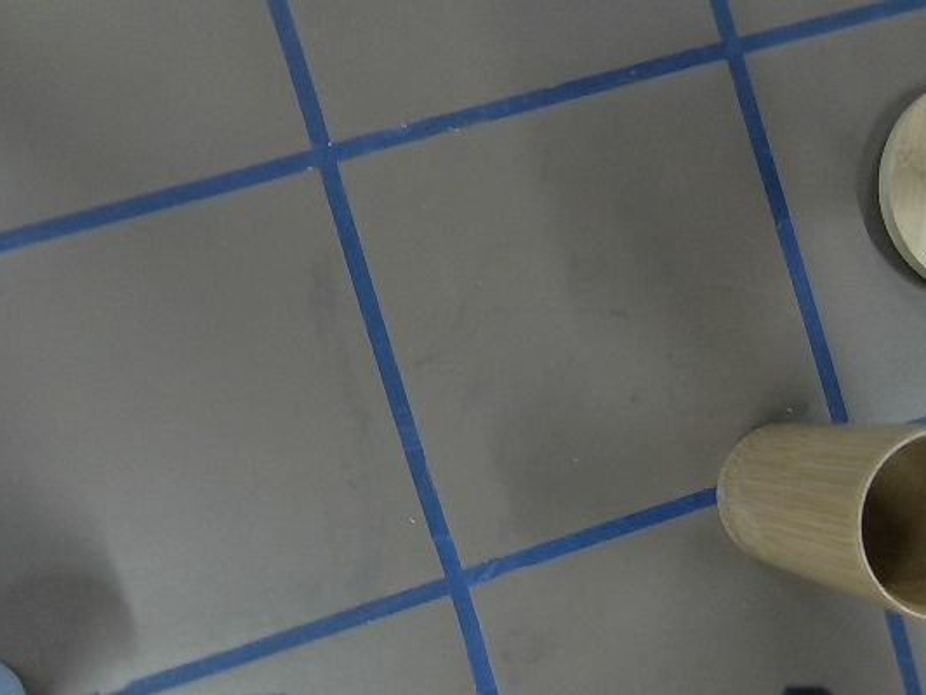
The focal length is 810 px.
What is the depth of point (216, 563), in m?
0.416
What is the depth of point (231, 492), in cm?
41.7
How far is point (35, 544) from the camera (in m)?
0.405
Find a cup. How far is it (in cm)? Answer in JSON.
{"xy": [902, 516], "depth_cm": 40.6}
